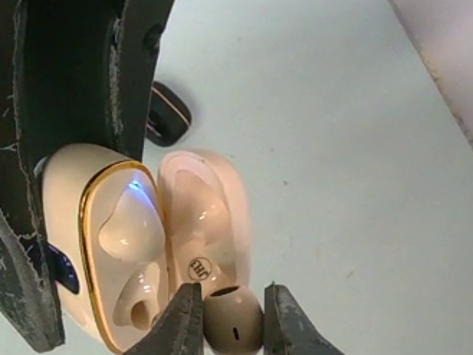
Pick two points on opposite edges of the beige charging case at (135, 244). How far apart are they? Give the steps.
True size ≈ 4.5 cm
Edge pixels: (60, 251), (249, 235)
Apparent size = √((249 − 60)² + (251 − 235)²) = 190 px
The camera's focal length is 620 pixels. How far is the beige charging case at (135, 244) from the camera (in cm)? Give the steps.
Depth = focal length × true size ÷ apparent size = 620 × 4.5 ÷ 190 = 14.7 cm
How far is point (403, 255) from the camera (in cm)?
62.0
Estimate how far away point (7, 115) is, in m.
0.126
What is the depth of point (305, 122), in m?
0.603
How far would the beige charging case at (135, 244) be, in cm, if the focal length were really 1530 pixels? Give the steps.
Depth = focal length × true size ÷ apparent size = 1530 × 4.5 ÷ 190 = 36.2 cm
